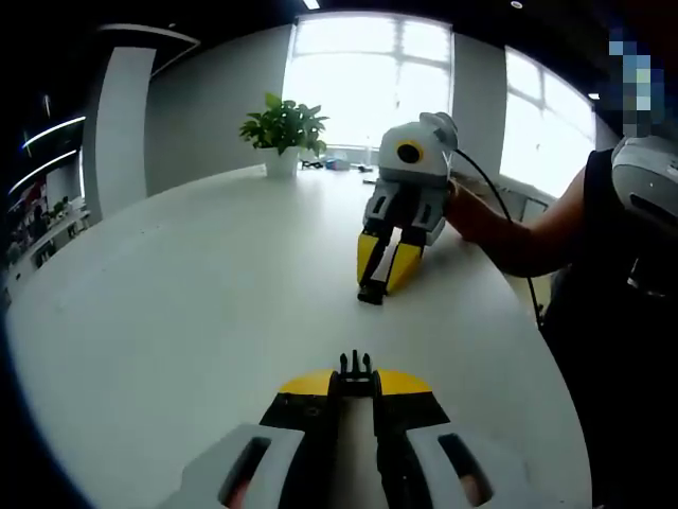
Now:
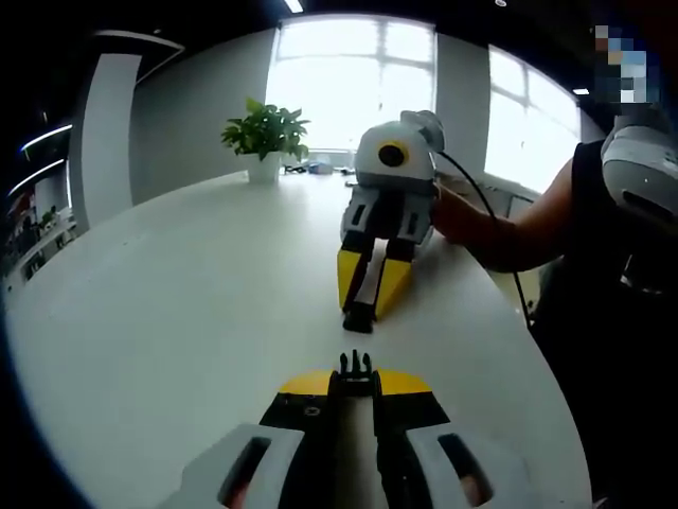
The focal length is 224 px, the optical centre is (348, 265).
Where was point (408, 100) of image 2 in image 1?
[425, 99]
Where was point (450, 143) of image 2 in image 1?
[464, 144]
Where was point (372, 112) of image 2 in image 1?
[389, 110]
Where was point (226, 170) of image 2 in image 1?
[243, 163]
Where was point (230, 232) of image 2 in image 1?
[248, 223]
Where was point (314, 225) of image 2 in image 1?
[331, 219]
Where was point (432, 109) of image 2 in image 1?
[449, 110]
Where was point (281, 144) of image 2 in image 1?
[299, 139]
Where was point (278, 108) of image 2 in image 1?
[296, 104]
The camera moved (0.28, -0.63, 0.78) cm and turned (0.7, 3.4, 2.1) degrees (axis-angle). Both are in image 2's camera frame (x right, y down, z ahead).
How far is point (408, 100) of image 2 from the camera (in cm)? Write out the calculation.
In image 1: (425, 99)
Lens distortion: too large to triangulate
Estimated depth ≈ 177.4 cm
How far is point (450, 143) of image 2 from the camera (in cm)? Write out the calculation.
In image 1: (464, 144)
Lens distortion: too large to triangulate
Estimated depth ≈ 184.5 cm
